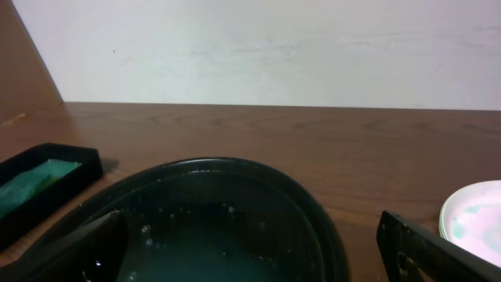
(1) Does reaching the smeared plate at (470, 214) mean moving the hand left or right?
a. right
b. left
Solution: a.
